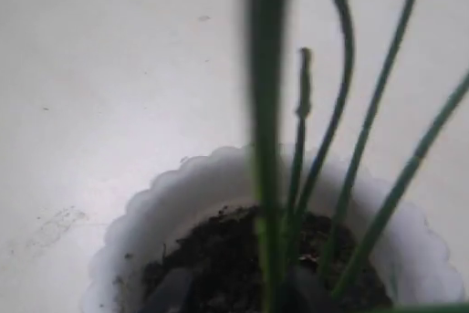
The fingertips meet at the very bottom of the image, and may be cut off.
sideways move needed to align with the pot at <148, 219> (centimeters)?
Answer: left by 3.5 cm
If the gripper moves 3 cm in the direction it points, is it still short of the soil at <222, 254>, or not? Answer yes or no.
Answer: yes
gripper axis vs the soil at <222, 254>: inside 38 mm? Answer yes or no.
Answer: yes
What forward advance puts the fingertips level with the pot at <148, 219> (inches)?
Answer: 2.2 in
